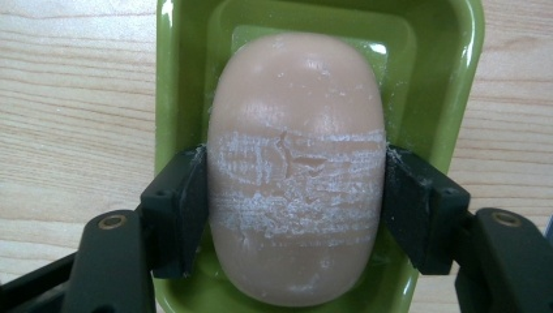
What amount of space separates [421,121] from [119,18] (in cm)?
11.9

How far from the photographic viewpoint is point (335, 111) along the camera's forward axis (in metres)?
0.07

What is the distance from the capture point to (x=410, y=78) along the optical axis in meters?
0.11

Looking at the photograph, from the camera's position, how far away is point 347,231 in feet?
0.26

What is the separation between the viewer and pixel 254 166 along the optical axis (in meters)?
0.07

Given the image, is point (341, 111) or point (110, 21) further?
point (110, 21)

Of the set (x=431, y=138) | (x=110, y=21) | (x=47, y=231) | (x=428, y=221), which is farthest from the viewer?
(x=47, y=231)

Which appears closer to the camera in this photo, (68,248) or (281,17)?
(281,17)

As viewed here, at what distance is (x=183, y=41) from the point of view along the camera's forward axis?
8.3cm

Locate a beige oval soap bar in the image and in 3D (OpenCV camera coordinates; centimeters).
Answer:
(296,171), at (0.5, 0.4, 7.3)

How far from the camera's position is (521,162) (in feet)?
0.40

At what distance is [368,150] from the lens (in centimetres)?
7.6

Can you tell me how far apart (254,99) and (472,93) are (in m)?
0.10

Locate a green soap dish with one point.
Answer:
(189, 39)

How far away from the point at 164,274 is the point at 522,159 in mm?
148

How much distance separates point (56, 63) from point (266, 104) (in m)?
0.10

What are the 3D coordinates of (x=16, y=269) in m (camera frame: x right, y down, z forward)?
(-0.132, 0.057, 0.143)

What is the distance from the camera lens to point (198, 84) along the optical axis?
0.328 feet

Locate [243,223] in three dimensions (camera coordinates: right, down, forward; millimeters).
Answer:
(-9, 19, 78)
